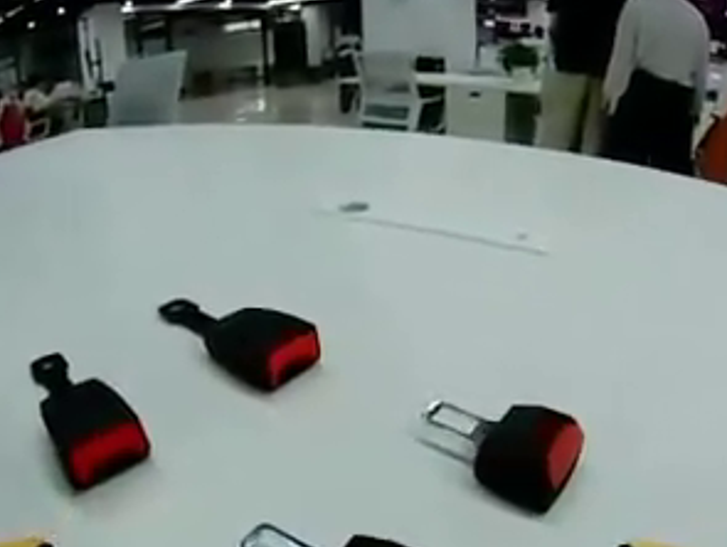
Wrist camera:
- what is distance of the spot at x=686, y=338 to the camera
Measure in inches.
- 15.9 in
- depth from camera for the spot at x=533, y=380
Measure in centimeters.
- 35.1 cm
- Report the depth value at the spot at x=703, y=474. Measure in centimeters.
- 25.5 cm
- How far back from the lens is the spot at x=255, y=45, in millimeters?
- 6200 mm
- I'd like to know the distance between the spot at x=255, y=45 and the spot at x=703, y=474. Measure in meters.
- 6.874 m
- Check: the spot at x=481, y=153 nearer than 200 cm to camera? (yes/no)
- Yes
